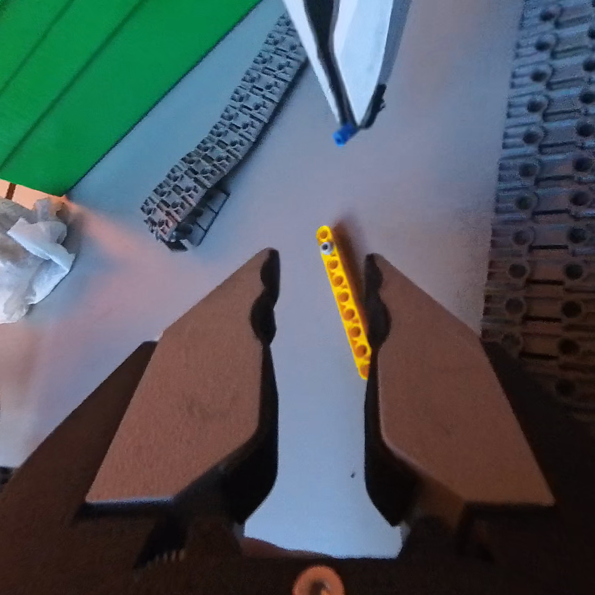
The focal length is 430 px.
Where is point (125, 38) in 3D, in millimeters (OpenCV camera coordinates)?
(-104, -159, 269)

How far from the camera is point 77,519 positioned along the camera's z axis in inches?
2.50

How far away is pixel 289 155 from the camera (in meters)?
0.22

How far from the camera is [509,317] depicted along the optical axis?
0.444ft

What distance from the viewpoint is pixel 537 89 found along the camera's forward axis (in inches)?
5.78

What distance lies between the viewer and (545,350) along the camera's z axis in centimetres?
12.7

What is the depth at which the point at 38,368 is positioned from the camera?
33.2 cm

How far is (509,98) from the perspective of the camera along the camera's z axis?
0.15 metres

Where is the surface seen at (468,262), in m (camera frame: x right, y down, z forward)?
(0.064, -0.013, 0.154)

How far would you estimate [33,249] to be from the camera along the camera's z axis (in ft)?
1.05

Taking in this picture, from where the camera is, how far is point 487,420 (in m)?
0.07

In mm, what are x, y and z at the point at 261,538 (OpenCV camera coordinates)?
(-14, 102, 182)
